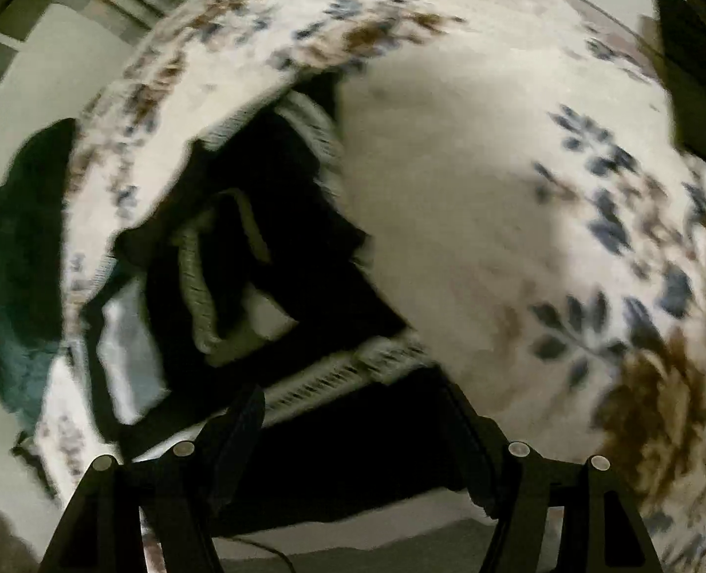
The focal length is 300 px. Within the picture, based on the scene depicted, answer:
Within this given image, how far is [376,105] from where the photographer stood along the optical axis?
24.5 cm

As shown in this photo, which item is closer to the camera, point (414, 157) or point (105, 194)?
point (414, 157)

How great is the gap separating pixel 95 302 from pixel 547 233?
57.9 cm

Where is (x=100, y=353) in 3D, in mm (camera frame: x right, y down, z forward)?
(-382, 92, 332)

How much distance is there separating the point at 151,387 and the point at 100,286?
0.213 metres

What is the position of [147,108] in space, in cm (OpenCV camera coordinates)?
(-37.9, -34.3, 39.6)

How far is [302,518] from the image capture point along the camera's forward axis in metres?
0.202

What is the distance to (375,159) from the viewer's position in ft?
0.786

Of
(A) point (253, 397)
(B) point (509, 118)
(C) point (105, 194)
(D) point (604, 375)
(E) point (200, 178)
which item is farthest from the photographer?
(C) point (105, 194)

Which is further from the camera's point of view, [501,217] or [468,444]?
[501,217]

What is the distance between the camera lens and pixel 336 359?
218mm

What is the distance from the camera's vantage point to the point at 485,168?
0.211 metres

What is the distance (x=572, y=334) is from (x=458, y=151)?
0.547ft

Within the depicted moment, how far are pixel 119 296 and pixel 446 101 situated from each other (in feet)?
1.500

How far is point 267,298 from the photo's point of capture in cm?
24.4

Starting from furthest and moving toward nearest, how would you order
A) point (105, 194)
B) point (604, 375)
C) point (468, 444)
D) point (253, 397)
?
1. point (105, 194)
2. point (604, 375)
3. point (253, 397)
4. point (468, 444)

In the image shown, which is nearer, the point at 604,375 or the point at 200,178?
the point at 604,375

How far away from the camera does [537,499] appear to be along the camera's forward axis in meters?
0.047

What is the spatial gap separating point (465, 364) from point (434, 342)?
0.028m

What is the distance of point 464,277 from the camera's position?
0.206 m

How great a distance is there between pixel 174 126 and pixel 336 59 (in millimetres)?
258

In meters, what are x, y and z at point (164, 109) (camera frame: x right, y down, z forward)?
(-0.311, -0.304, 0.370)

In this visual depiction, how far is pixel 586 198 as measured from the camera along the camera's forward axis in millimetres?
182
